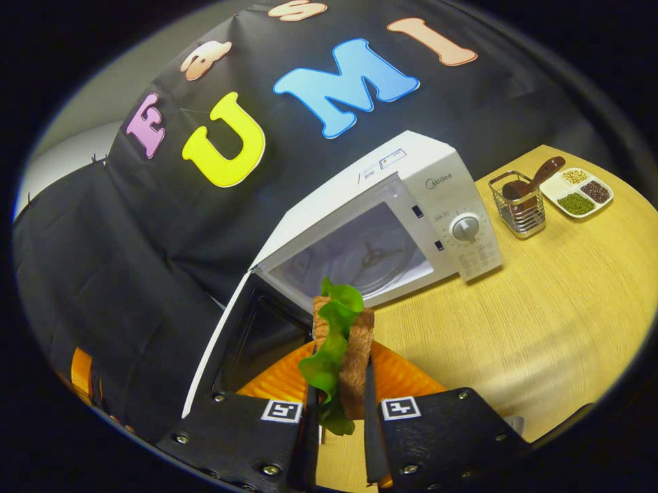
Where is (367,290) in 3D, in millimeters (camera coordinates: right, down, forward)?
(72, 94, 398)

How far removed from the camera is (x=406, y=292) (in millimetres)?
363

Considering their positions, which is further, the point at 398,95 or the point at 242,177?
the point at 242,177

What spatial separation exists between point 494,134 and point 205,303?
134.2 cm

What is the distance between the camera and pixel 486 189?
44.3cm

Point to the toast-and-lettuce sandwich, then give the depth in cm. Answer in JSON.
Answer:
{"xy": [337, 342], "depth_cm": 10.9}

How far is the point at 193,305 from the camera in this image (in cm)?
89.8

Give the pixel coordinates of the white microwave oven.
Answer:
[392, 226]

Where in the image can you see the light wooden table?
[556,301]

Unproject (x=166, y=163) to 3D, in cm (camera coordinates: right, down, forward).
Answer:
(-64.4, -37.3, 62.8)

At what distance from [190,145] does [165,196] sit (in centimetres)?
27.9

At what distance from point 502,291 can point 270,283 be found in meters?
0.387

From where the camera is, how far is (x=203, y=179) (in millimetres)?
653

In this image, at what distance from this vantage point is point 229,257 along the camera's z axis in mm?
811

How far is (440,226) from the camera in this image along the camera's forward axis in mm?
254

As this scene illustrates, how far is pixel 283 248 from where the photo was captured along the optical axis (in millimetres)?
331

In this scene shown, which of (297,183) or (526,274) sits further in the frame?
(297,183)

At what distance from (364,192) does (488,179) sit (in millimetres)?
469

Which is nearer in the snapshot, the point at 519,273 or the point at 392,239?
the point at 519,273

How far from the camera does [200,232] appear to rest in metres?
0.757
